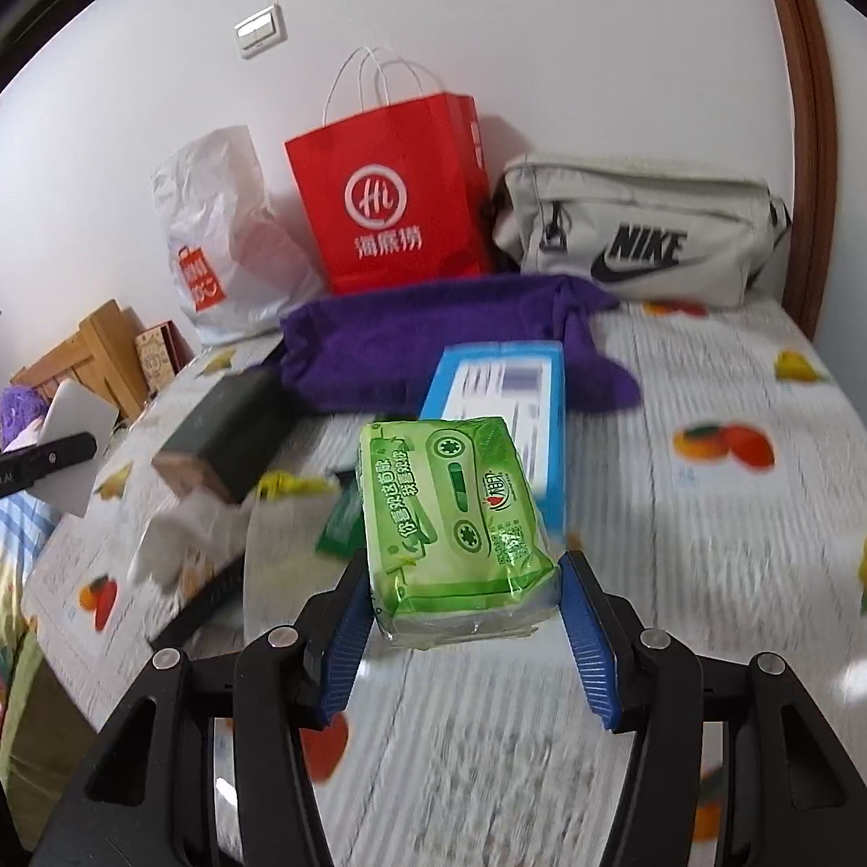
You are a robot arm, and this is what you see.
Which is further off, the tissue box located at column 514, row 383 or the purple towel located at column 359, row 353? That would be the purple towel.
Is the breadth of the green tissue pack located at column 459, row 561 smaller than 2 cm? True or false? False
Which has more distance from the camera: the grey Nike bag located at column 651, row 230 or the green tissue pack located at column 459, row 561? My answer is the grey Nike bag.
